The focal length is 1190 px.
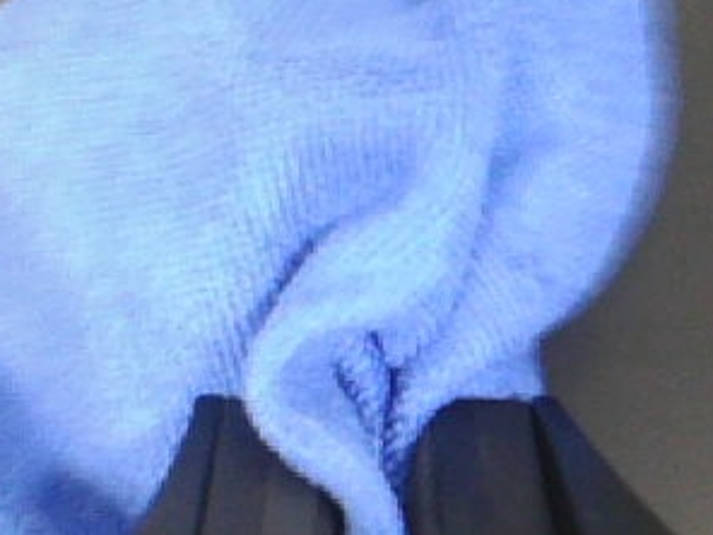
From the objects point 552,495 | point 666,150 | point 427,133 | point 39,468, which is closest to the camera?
point 552,495

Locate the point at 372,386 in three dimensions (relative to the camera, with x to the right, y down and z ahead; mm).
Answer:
(1, 11, 110)

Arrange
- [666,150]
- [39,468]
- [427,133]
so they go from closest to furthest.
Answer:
[427,133] → [39,468] → [666,150]

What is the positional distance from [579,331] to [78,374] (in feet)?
0.21

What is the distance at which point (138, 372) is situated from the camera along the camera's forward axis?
0.13 meters

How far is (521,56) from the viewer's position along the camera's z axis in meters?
0.13

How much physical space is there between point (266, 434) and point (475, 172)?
36mm

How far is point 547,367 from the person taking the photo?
0.504ft

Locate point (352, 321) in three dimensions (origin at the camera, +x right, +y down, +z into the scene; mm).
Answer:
(0, 5, 111)

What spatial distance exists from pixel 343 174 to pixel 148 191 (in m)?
0.02

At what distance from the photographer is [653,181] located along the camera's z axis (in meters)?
0.16

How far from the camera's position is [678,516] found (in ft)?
0.48

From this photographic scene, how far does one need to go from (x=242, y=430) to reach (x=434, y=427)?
0.056 ft

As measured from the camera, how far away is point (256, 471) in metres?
0.10

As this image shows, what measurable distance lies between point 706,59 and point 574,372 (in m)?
0.05

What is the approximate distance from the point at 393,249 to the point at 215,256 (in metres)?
0.02

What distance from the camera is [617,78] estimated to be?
0.445ft

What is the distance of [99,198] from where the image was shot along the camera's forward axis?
0.442 feet

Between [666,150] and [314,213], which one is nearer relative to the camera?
[314,213]

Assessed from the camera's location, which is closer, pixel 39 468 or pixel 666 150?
pixel 39 468

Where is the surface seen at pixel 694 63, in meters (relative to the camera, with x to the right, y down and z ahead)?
(0.048, -0.029, 0.165)

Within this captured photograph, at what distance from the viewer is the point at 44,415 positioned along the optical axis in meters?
0.14
